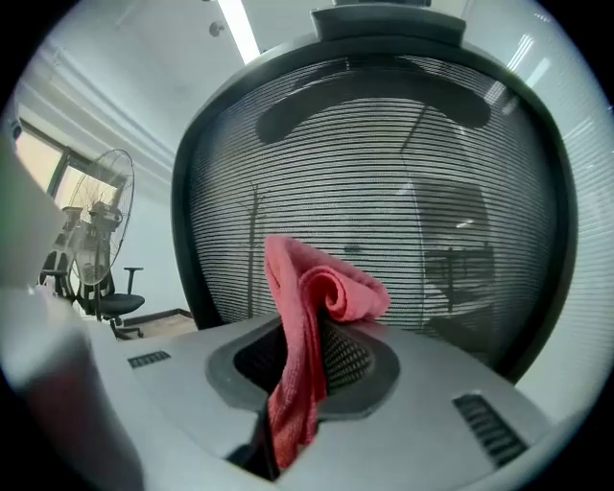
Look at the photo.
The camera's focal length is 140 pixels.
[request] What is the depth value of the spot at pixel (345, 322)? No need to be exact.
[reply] Roughly 0.08m from the viewpoint.
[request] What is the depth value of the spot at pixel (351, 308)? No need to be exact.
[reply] Roughly 0.08m from the viewpoint.
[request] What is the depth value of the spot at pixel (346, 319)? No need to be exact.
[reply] Roughly 0.08m from the viewpoint.
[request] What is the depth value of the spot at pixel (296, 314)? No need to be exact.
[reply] Roughly 0.08m from the viewpoint.
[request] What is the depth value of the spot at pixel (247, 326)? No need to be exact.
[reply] Roughly 0.07m from the viewpoint.
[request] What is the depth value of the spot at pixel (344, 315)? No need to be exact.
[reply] Roughly 0.08m from the viewpoint.
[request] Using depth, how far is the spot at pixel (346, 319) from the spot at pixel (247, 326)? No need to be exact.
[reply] 0.06m or so.
